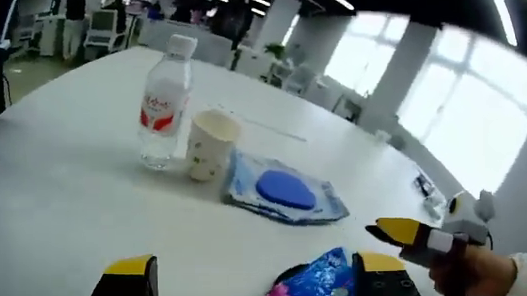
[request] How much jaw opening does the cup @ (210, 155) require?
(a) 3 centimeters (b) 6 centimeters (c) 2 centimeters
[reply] b
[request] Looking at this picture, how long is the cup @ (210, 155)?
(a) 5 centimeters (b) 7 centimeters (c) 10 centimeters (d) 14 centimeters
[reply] c
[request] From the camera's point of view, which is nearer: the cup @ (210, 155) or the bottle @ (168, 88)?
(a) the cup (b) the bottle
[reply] b
